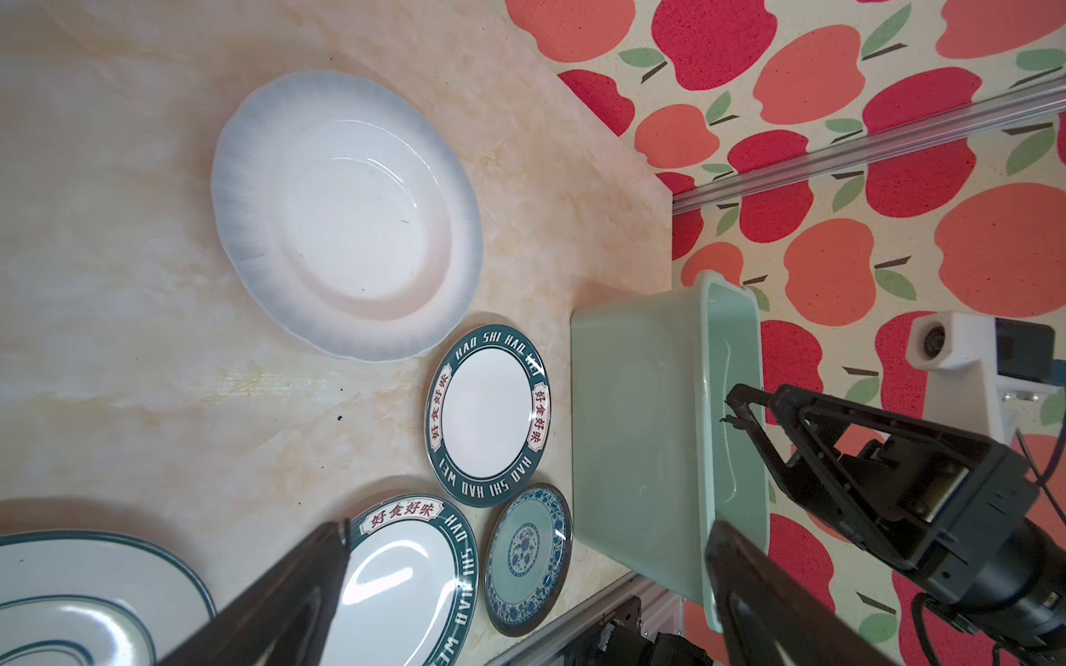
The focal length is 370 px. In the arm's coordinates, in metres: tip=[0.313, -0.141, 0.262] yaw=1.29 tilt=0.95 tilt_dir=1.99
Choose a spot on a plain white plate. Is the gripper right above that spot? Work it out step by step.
Plain white plate: at (346, 213)
Going straight down, the gripper lands at: (267, 424)
Error right in the picture ≈ 0.049 m
Error up in the picture ≈ 0.159 m
Picture right, in the arm's axes = (cos(yaw), sin(yaw)) = (cos(1.29), sin(1.29)) = (0.277, 0.961)
Picture up, in the arm's axes = (-sin(yaw), cos(yaw)) = (-0.961, 0.277)
Move = error right · picture right + error up · picture up = 0.049 · (0.277, 0.961) + 0.159 · (-0.961, 0.277) = (-0.139, 0.091) m
Target = tip + move = (0.313, -0.141) + (-0.139, 0.091) = (0.174, -0.050) m
Length of the move = √((-0.139)² + 0.091²) = 0.166 m
Lined up (within 0.02 m)? 0.166 ≥ 0.02, so no
